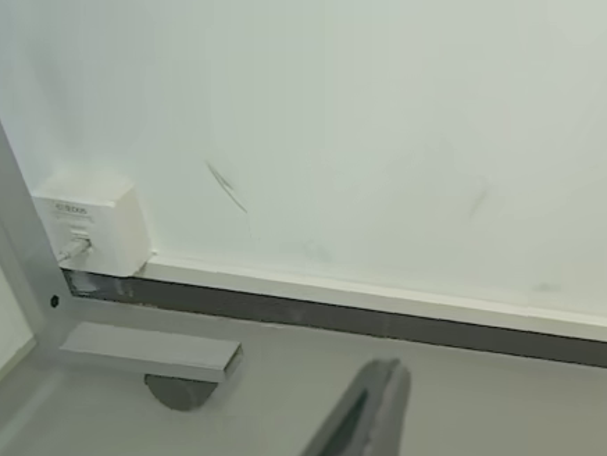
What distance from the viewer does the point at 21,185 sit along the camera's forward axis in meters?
0.680

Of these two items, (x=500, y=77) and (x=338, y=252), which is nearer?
(x=500, y=77)

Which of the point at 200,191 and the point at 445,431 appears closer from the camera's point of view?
the point at 445,431

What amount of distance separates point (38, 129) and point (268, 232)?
248 mm

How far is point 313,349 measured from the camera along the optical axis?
0.803m

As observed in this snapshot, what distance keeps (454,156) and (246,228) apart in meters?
0.252

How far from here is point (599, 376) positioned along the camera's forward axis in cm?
70.5

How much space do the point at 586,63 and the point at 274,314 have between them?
17.90 inches

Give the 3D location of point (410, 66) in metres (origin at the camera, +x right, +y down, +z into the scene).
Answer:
(0.095, -0.145, 0.632)

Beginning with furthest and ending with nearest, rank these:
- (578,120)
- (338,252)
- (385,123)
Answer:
1. (338,252)
2. (385,123)
3. (578,120)

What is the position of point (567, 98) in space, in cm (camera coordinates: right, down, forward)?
(22.9, -12.0, 58.8)

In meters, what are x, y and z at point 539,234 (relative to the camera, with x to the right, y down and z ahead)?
(0.233, 0.002, 0.667)

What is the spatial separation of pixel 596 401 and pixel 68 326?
0.539 m

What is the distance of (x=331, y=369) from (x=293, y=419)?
80mm

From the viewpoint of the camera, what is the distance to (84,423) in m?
0.752

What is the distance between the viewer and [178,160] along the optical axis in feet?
2.563

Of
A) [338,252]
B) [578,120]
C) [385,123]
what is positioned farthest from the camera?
[338,252]

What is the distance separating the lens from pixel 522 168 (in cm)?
63.8

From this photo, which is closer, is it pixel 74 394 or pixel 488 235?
pixel 488 235

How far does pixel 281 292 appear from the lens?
2.656ft

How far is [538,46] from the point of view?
578mm

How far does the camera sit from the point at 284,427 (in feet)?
2.328
